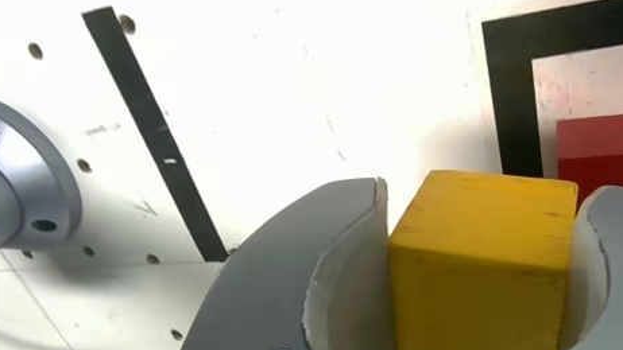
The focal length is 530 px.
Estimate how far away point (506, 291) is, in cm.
10.8
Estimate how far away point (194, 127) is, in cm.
27.6
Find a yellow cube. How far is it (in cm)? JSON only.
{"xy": [502, 283], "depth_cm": 10.8}
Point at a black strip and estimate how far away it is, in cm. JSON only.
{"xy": [103, 24], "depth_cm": 25.7}
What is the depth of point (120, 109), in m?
0.282
